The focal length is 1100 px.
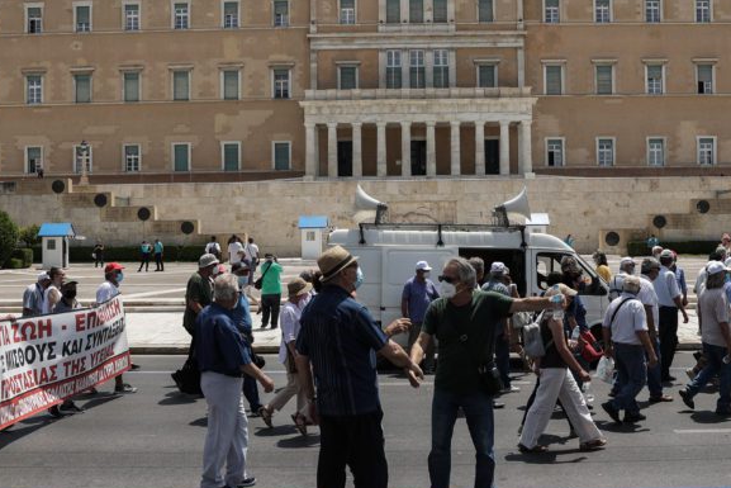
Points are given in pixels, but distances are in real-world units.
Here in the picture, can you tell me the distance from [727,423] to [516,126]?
52877mm

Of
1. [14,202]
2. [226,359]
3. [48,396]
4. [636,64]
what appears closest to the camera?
[226,359]

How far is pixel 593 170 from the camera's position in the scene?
62987mm

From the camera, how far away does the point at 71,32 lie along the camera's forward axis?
64.8 meters

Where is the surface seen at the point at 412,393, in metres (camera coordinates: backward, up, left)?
(-13.06, -1.78, -0.56)

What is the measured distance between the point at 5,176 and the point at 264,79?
16.4 m

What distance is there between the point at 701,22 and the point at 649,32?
3097 millimetres

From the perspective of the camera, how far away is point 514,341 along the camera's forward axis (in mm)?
15246

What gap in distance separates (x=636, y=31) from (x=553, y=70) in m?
5.26

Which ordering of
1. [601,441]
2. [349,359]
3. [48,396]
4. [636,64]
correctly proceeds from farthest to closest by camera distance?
[636,64] > [48,396] > [601,441] > [349,359]

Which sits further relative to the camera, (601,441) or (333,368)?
(601,441)

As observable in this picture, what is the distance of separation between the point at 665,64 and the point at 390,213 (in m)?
21.1

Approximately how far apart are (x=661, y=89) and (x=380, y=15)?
54.9 feet

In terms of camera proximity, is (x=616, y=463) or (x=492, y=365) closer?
(x=492, y=365)

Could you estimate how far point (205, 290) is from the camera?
13048 millimetres

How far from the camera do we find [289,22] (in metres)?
63.7

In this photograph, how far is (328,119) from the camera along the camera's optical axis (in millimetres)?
61239

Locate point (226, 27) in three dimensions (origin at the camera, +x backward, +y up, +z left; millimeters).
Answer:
(-64187, 12568, 8072)

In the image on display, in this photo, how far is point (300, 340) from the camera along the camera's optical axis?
266 inches

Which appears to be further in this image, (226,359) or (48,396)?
(48,396)

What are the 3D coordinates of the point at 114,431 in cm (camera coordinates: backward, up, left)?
(-1085, -184, 246)

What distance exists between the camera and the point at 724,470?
8595 mm

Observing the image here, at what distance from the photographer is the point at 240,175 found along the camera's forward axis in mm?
63874
